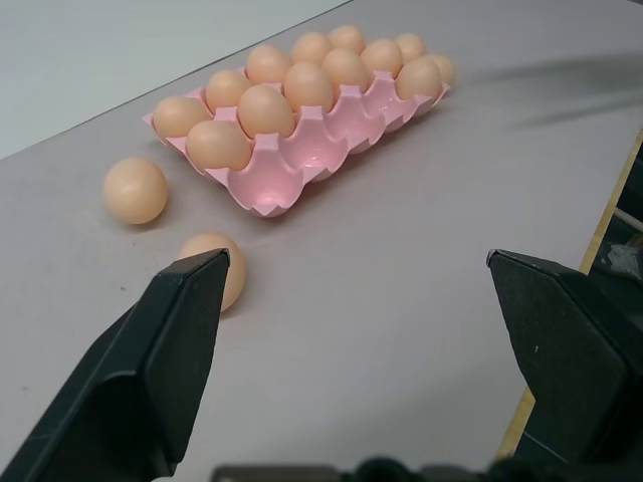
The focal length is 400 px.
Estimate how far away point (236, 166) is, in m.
0.266
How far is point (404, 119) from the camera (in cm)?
31.6
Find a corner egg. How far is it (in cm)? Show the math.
Position in the image: (264, 110)
Edges: (238, 111), (291, 111)
Size in pixels = 291 - 238 = 53 px
True size ≈ 3.8 cm
Depth = focal length · true size / size in pixels = 400 · 3.8 / 53 = 28.7 cm
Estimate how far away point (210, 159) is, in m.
0.255
